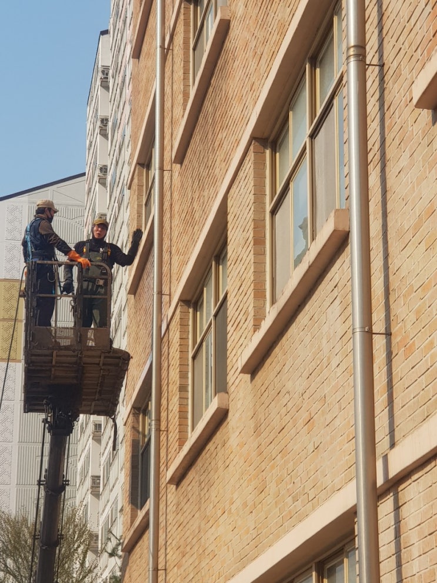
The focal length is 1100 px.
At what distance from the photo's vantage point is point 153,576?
1431 cm

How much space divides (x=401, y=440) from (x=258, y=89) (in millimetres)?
5213

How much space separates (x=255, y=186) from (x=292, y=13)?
71.2 inches

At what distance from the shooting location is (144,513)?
1602 cm

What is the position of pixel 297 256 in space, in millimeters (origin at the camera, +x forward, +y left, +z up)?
(9336, -670, 300)

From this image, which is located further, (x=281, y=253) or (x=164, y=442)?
(x=164, y=442)

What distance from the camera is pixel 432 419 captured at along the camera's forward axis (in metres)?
5.67

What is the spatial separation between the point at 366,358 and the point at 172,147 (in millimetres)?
9546

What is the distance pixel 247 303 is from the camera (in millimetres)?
10484

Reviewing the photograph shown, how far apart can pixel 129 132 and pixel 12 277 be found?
27.5 meters

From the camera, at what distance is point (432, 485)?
5.77 meters

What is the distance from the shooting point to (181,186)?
1485 centimetres

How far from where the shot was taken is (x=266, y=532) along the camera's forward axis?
9156mm

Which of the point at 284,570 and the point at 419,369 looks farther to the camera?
the point at 284,570

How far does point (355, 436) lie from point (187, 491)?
700cm

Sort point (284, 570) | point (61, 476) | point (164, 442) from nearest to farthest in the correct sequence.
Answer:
point (284, 570) < point (164, 442) < point (61, 476)

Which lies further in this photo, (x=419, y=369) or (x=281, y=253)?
(x=281, y=253)

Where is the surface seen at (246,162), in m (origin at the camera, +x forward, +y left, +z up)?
(10.91, -0.27, 1.29)

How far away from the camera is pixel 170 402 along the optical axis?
14.7 meters

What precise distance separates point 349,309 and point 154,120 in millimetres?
11412

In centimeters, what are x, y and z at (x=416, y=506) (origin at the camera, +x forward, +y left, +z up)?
(597, -108, -117)

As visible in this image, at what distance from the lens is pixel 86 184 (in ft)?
180

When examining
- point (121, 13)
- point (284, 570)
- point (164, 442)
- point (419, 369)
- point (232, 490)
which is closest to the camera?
point (419, 369)
